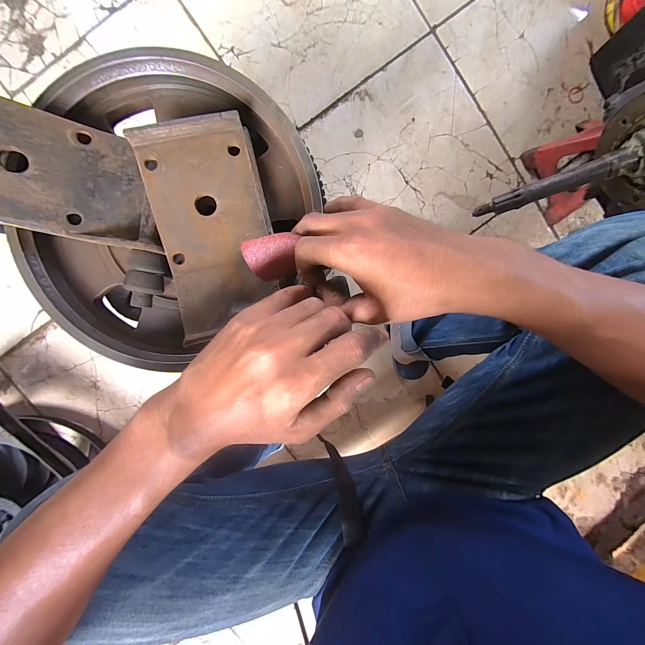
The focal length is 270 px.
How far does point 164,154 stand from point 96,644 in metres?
0.397

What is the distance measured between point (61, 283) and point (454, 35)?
0.833 meters

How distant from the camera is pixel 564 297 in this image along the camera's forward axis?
16.0cm

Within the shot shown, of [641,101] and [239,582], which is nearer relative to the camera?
[239,582]

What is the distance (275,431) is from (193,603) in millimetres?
207

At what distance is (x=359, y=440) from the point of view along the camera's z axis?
66.7cm

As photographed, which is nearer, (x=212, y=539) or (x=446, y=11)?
(x=212, y=539)

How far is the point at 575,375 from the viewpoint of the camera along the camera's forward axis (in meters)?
0.239

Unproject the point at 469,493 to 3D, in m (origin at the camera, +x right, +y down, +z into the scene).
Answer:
(0.181, 0.210, 0.337)

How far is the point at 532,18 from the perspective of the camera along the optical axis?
1.882 feet

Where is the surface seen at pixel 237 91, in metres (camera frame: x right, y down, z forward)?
(-0.082, -0.223, 0.265)

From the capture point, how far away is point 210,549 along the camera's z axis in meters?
0.254

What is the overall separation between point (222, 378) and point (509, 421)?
0.979ft

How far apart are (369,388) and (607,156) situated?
1.773 feet

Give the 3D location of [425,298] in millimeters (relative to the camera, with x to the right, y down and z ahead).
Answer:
(67, -16, 177)

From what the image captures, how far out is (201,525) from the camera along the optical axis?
0.257 metres

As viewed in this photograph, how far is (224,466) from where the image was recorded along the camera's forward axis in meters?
0.372

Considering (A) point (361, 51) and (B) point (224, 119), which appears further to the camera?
(A) point (361, 51)

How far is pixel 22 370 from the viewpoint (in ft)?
2.025

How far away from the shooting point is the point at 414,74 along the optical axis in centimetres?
58.3

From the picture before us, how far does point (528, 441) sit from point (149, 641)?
1.254 ft

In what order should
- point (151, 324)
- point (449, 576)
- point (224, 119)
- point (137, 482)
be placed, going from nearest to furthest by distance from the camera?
point (137, 482)
point (449, 576)
point (224, 119)
point (151, 324)

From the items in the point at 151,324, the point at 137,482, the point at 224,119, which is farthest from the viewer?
the point at 151,324
